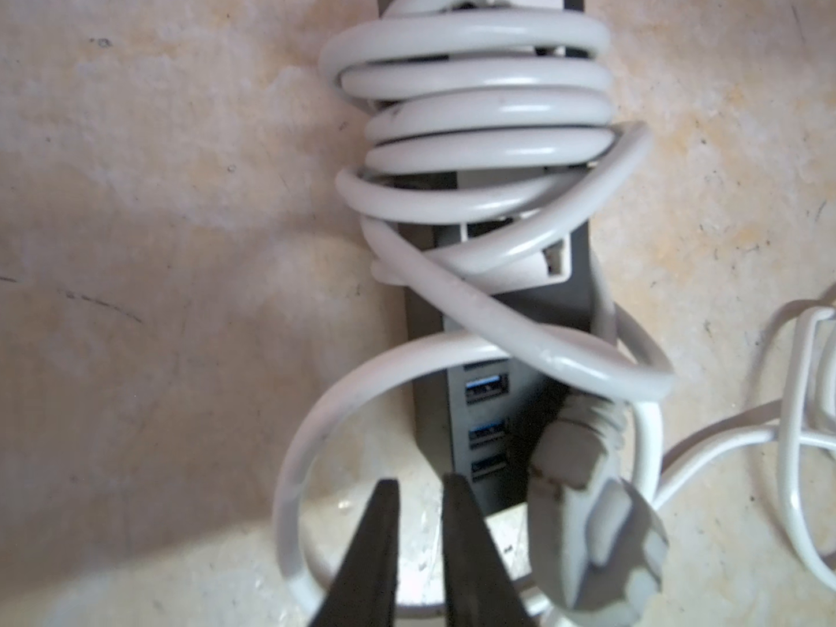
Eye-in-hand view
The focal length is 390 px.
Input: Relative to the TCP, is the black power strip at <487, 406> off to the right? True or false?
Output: true
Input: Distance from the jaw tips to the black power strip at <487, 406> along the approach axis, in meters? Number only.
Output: 0.019
